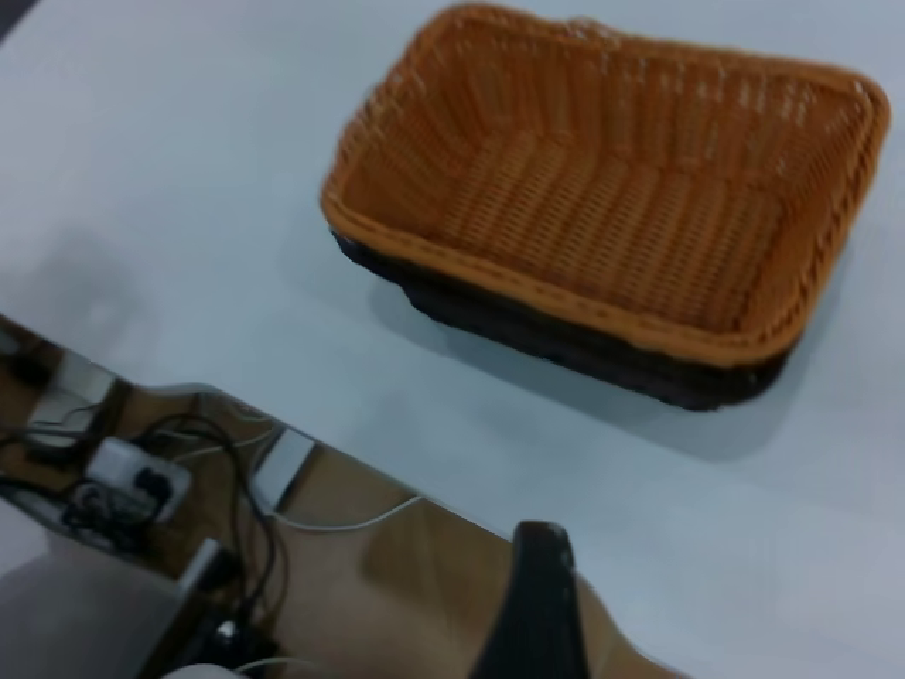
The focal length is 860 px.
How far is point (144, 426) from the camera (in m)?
1.630
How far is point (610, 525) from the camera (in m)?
0.543
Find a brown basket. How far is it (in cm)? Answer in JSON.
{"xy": [608, 198], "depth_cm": 59.2}
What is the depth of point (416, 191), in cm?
60.4
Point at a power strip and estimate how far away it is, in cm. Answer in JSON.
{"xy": [127, 488], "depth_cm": 147.4}
